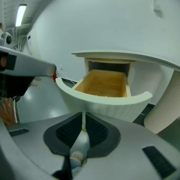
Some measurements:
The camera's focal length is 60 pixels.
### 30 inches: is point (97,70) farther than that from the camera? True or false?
false

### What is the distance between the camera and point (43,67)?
About 6.8 centimeters.

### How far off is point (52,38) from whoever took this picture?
It's 95.3 centimeters away.

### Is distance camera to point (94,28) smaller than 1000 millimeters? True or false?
true

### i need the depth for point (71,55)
It's 101.7 centimeters away.

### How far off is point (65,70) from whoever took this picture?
About 134.1 centimeters from the camera.

